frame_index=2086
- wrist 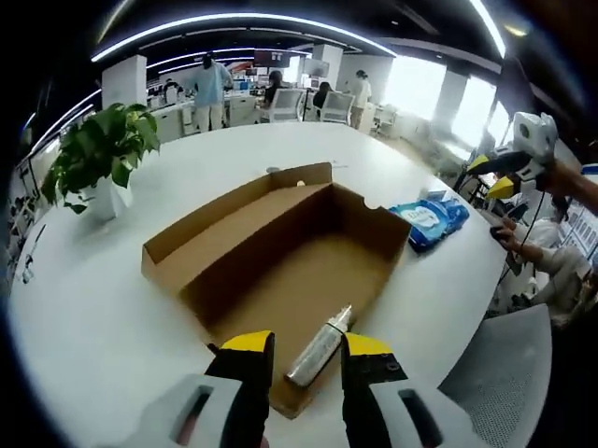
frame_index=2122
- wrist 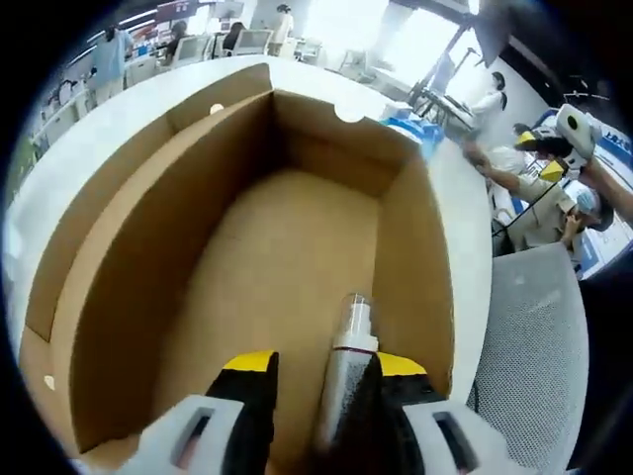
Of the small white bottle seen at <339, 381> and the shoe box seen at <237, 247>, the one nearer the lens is the small white bottle.
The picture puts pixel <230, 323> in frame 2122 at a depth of 5 inches.
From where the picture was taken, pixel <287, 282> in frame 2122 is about 6 inches away.
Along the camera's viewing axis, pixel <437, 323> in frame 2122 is 4 inches out.
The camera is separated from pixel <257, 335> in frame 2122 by 5 inches.
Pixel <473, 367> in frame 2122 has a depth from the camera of 7 inches.
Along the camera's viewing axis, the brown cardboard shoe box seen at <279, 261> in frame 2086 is 12 inches out.
